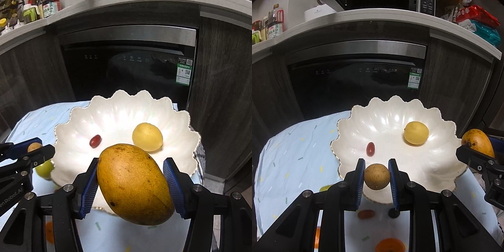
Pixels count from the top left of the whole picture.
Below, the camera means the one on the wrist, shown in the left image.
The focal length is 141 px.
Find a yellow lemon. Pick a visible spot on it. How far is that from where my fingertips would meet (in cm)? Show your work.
Where the fingertips would meet: at (133, 162), depth ≈ 12.9 cm
Yellow lemon: at (147, 136), depth ≈ 25.9 cm
Forward = object depth - fingertip depth = 25.9 - 12.9 = 13.0 cm
Right of the fingertips ≈ 2.7 cm
Down from the fingertips ≈ -1.1 cm
Total distance = √(forward² + right² + down²) = √(13.0² + 2.7² + (-1.1)²) = 13.3 cm
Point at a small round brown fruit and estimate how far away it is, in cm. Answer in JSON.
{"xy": [34, 147], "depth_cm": 14.2}
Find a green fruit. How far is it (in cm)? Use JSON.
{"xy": [45, 169], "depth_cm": 23.6}
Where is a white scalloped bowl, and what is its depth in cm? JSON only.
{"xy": [178, 114], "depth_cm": 28.9}
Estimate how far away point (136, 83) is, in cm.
49.7
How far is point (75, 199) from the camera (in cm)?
6.8
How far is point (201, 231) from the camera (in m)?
0.043
